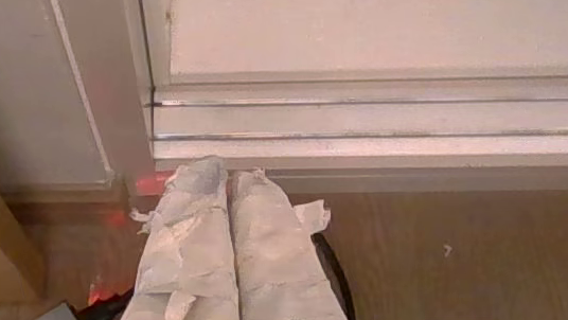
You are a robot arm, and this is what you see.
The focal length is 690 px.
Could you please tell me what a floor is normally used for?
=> A floor is normally used for walking and standing on.
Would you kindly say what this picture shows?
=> It shows a gripper with two pale, wrapped fingers in front of light-coloured panels and a brown floor.
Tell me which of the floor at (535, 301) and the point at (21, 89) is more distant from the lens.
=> The floor at (535, 301).
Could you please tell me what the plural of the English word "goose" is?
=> Geese
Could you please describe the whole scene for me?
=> Two gripper fingers wrapped in crumpled, pale tape-like material reach up from the bottom of the view. Beyond them are light-coloured framed panels standing above a brown floor. There are some patches of red light near the left side, and a small pale scrap lies on the floor to the right.
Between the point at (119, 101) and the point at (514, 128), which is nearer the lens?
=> The point at (119, 101).
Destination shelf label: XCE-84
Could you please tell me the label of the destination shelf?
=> The destination shelf label is XCE-84.
